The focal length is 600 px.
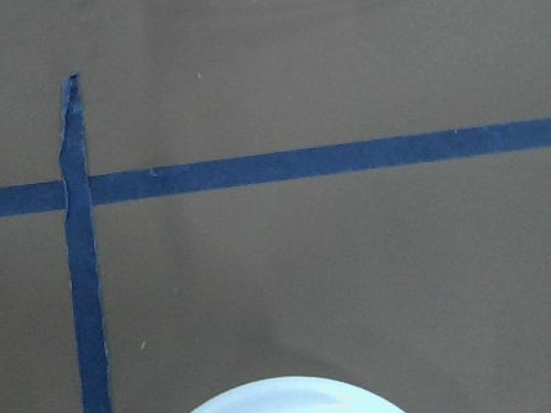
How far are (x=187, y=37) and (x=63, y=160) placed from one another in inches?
2.30

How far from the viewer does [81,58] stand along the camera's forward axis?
0.196 meters

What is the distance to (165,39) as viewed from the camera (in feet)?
0.652

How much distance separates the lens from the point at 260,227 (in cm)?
19.7

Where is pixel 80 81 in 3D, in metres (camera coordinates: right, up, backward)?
(-0.065, 0.042, -0.195)

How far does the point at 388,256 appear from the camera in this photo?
20.0 cm

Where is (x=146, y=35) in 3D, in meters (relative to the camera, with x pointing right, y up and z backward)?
(-0.044, 0.058, -0.198)

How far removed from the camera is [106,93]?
0.195m

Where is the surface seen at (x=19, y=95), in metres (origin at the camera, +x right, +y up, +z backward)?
(-0.085, 0.037, -0.193)

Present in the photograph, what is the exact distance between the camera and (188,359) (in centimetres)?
19.1

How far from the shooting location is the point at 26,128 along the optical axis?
19.2cm

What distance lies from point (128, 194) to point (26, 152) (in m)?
0.037

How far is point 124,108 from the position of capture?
0.642 feet

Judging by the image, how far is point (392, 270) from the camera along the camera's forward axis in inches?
7.87

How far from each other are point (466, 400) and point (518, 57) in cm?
11.6

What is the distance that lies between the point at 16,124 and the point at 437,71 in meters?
0.143

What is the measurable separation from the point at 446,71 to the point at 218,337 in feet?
0.385

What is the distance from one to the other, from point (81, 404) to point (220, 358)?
0.046 meters
